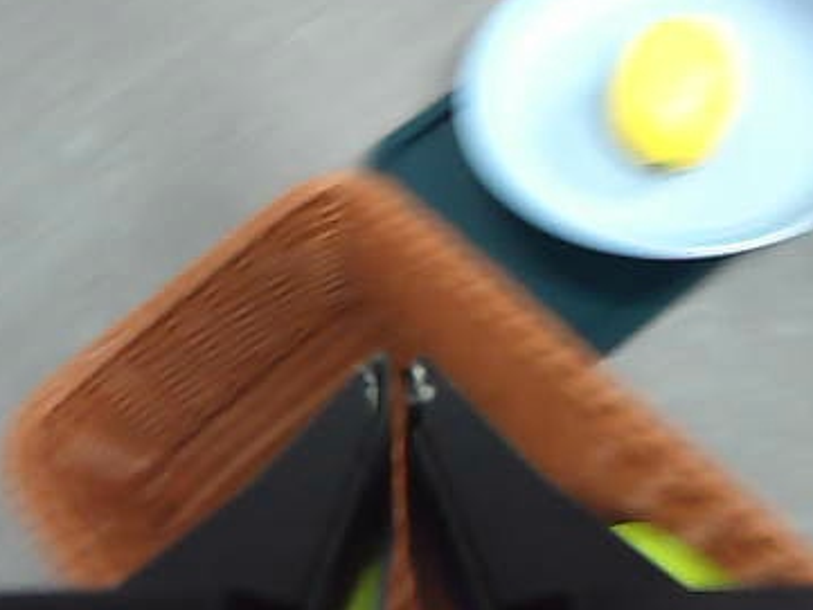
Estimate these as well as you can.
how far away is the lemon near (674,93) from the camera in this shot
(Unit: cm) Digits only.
47.3
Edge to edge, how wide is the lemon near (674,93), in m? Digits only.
0.061
